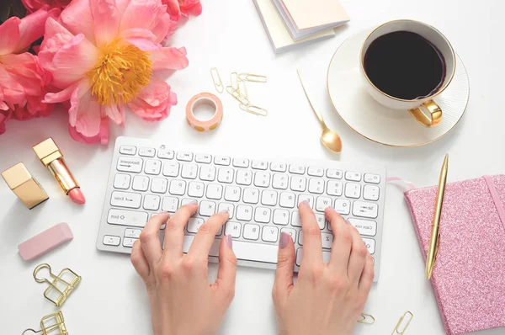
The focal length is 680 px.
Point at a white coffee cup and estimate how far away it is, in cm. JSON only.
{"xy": [422, 101], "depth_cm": 66.3}
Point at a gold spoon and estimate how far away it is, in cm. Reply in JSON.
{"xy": [326, 132], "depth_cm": 71.6}
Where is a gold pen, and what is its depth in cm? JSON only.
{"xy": [437, 221], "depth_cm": 67.1}
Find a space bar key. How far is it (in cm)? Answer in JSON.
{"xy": [241, 250], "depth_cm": 67.3}
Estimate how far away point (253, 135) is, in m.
0.719
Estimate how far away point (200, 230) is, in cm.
65.9
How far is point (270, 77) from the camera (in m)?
0.736
